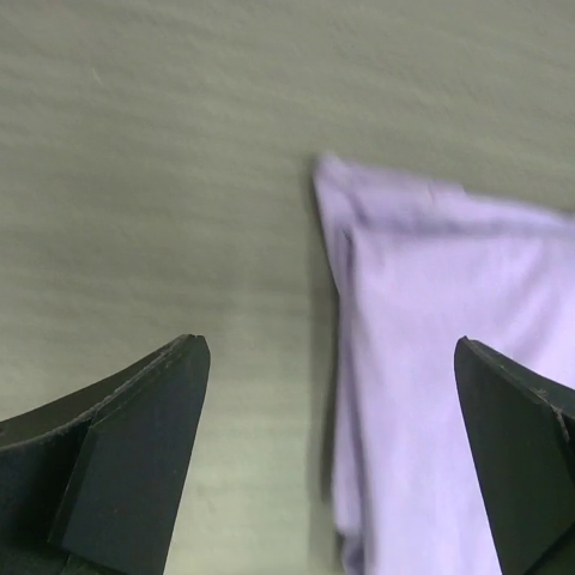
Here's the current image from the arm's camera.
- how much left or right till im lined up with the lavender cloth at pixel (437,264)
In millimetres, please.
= right: 59
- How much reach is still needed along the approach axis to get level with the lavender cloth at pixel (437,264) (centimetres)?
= 10.0
